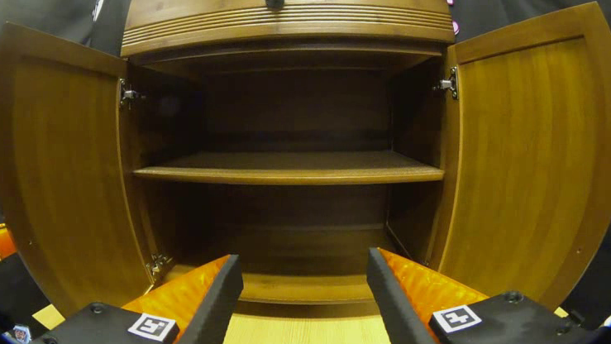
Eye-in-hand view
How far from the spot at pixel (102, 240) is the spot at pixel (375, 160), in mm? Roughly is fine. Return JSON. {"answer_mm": 541}
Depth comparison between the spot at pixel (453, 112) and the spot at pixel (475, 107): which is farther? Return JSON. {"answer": "spot at pixel (453, 112)"}
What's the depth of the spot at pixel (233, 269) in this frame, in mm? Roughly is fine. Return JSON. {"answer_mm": 139}
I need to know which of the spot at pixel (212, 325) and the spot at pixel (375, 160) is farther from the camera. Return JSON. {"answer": "spot at pixel (375, 160)"}
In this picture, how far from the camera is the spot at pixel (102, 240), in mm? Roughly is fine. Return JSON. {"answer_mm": 320}
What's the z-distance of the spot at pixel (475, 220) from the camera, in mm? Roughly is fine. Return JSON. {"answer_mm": 320}
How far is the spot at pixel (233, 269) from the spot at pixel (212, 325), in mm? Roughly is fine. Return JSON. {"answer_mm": 51}
